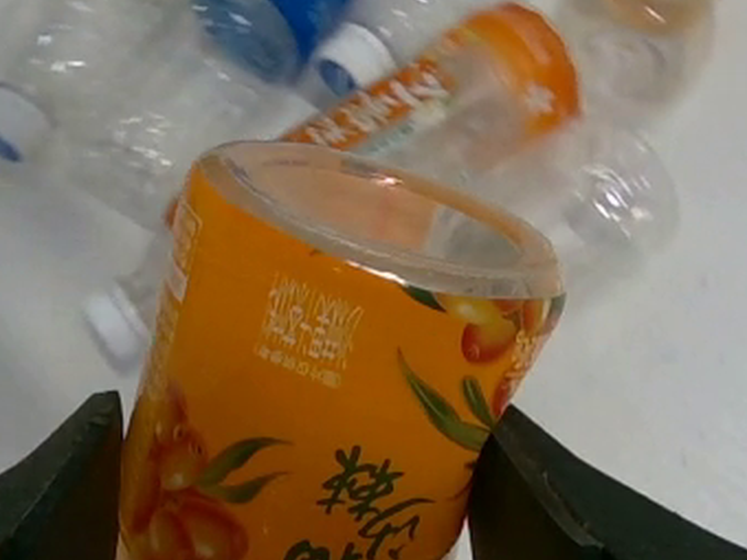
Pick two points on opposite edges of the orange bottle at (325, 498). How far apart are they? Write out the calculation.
Physical size ≈ 5.5 cm
Opposite edges: (131, 426), (454, 547)
Apparent size = √((454 − 131)² + (547 − 426)²) = 345 px
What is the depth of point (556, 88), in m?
0.349
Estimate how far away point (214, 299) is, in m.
0.124
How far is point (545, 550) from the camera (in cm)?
9.2
